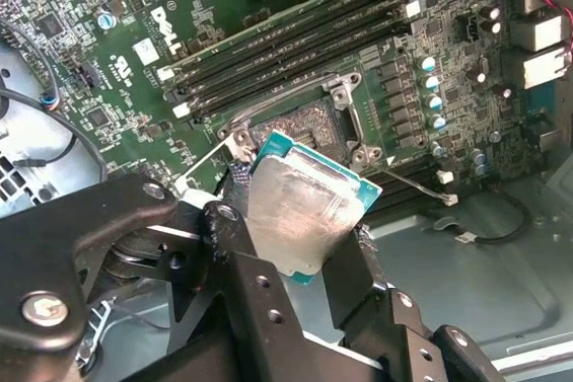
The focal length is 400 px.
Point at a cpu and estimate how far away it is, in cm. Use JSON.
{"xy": [300, 208], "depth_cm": 14.4}
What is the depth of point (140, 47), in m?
0.25
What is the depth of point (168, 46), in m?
0.25
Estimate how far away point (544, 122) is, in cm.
26.6
